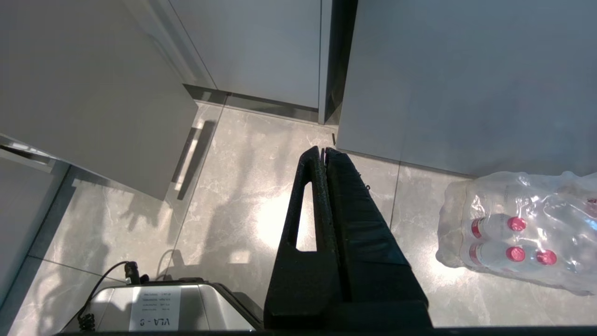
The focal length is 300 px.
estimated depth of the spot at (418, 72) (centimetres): 47.4
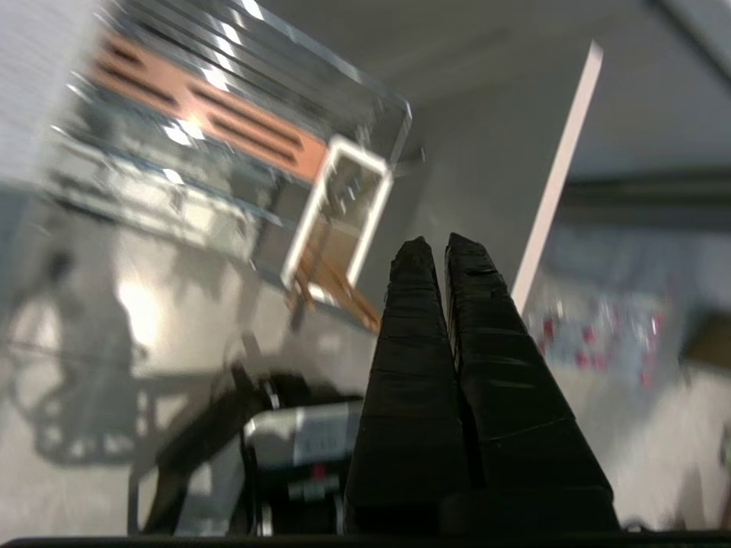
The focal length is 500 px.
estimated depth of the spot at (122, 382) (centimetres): 97.9
